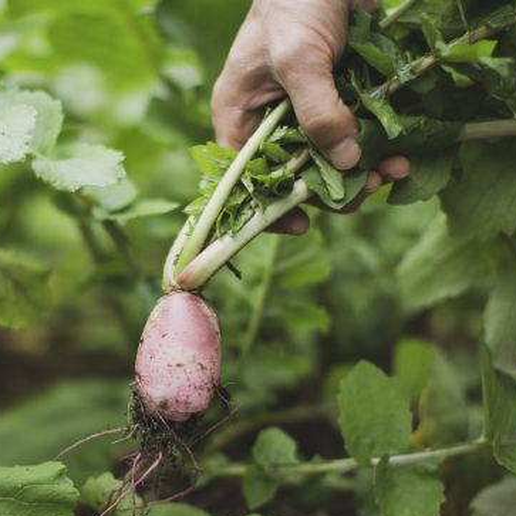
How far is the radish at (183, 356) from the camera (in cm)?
69.3
